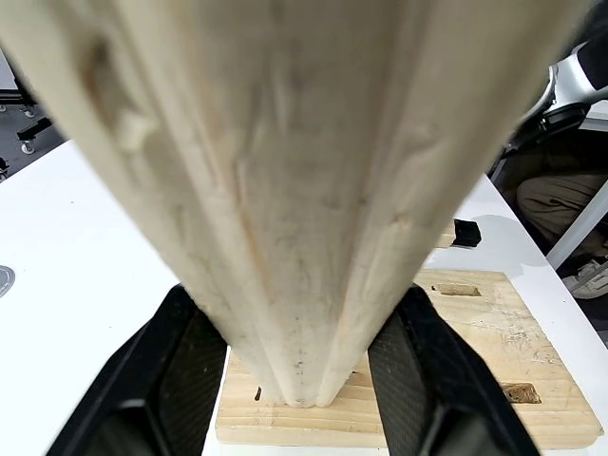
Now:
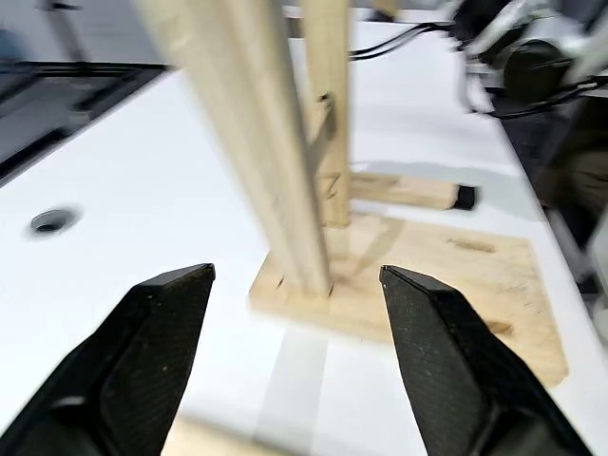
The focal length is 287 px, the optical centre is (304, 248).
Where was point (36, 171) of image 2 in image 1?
out of view
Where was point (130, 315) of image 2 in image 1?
on the gripper
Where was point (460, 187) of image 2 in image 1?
[457, 222]
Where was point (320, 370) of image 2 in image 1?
out of view
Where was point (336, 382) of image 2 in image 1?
out of view
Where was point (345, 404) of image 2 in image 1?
out of view
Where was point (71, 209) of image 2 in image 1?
out of view
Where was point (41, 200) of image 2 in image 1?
out of view
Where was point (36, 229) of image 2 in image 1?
out of view
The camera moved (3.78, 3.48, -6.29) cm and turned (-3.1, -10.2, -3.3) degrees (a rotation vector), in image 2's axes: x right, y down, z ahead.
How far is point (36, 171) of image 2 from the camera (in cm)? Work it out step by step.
In image 1: out of view, so can't triangulate
Estimated depth ≈ 42.1 cm
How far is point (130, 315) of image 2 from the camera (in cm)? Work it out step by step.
In image 1: it moves with the camera, so can't triangulate
Estimated depth ≈ 6.2 cm
